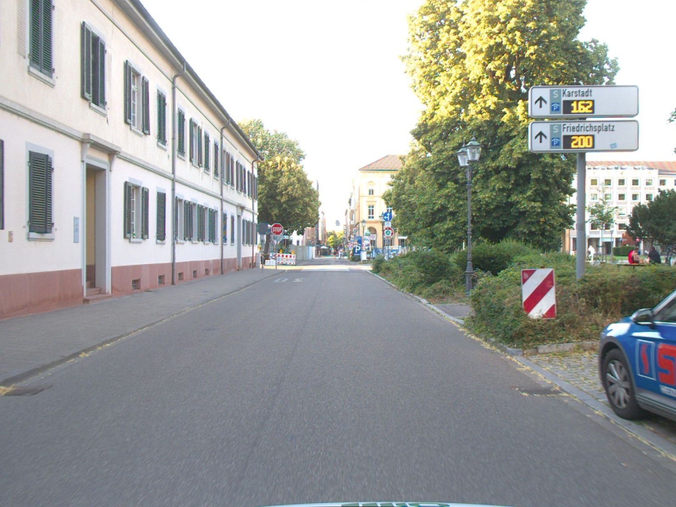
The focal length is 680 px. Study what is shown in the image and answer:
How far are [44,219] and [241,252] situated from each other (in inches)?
1236

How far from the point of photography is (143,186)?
22.7 metres

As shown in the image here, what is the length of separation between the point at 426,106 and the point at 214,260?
71.2 ft

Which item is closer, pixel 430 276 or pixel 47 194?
pixel 47 194

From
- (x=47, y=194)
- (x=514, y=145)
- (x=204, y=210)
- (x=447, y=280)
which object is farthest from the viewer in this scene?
(x=514, y=145)

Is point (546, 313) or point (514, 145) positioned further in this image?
point (514, 145)

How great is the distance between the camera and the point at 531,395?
7.50 m

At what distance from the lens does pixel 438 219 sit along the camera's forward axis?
42.3 metres

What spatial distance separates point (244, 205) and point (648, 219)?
27304 mm

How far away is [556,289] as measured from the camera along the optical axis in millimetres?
10605

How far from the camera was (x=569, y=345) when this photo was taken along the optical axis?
1013 centimetres

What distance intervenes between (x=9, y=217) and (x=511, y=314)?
31.9 ft

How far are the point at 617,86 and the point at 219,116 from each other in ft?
91.1

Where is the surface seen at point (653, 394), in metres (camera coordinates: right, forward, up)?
(2.73, 5.83, -1.17)

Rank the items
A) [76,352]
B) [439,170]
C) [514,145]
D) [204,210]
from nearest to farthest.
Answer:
[76,352], [204,210], [514,145], [439,170]

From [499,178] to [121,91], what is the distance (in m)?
26.1

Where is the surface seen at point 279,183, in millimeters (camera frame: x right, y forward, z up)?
(-5858, 68846, 6654)

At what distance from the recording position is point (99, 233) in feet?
63.1

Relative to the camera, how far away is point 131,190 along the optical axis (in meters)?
21.1

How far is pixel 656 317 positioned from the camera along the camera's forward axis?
5713 mm

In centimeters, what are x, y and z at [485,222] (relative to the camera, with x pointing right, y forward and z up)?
(897, 4114, 181)

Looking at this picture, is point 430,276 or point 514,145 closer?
point 430,276

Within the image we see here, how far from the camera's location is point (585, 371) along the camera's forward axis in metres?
8.60
